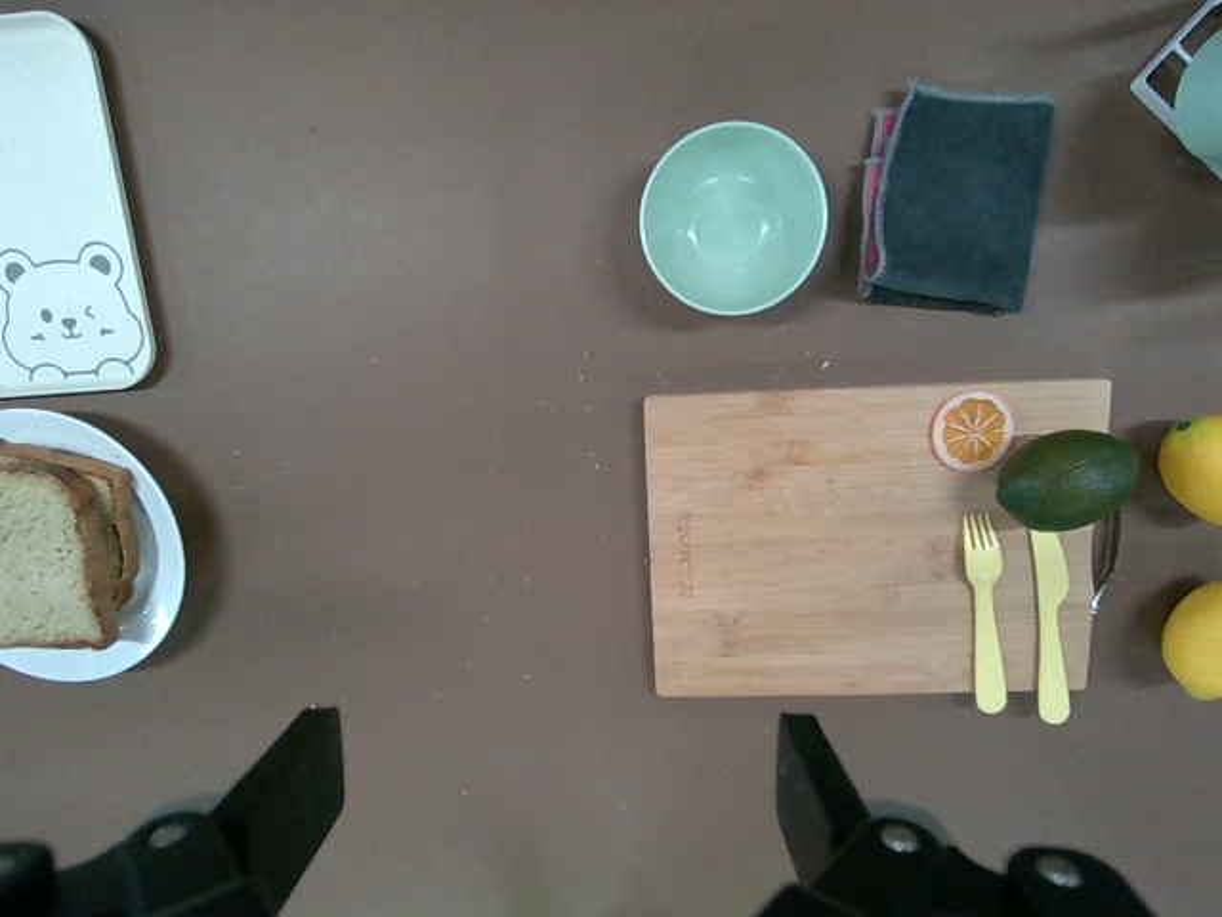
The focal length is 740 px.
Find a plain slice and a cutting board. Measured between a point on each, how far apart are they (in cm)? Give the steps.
Plain slice: pixel (58, 574), depth ≈ 54.8 cm
Cutting board: pixel (808, 511), depth ≈ 54.5 cm
Difference across the image ≈ 56.2 cm
Depth difference = 54.8 - 54.5 = 0.3 cm
Straight-line distance = sqrt(difference across the image^2 + depth difference^2) = sqrt(56.2^2 + 0.3^2) = 56.2 cm
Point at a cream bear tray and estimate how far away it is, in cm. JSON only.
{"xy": [73, 310], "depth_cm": 57.0}
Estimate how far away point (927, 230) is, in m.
0.49
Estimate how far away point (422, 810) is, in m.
0.64
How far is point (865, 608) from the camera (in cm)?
55.7
